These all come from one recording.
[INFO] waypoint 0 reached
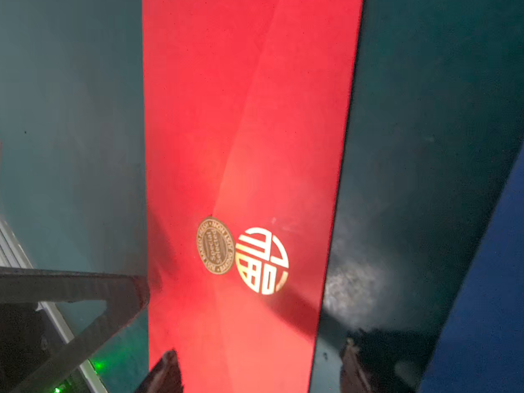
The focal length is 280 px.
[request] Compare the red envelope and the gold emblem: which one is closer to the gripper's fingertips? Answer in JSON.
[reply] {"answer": "gold emblem"}
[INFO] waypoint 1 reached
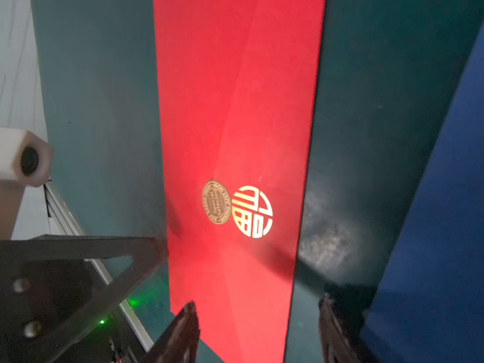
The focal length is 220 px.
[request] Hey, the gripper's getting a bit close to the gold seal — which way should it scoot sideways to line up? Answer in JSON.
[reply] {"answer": "left"}
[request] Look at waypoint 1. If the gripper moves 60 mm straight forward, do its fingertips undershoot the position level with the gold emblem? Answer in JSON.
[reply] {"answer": false}
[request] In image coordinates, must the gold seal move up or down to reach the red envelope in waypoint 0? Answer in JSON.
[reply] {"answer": "up"}
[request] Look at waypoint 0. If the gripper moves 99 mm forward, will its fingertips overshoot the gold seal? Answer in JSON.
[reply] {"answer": true}
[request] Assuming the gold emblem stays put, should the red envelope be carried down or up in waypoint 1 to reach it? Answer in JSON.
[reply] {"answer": "down"}
